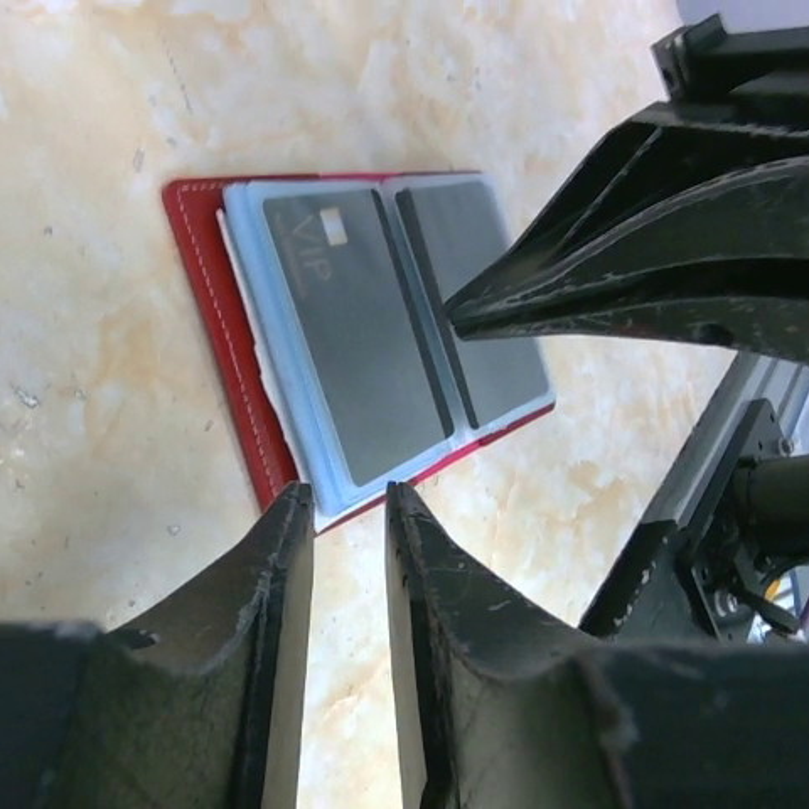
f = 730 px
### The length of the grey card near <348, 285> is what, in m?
0.085 metres.

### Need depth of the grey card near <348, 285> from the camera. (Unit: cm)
22.1 centimetres.

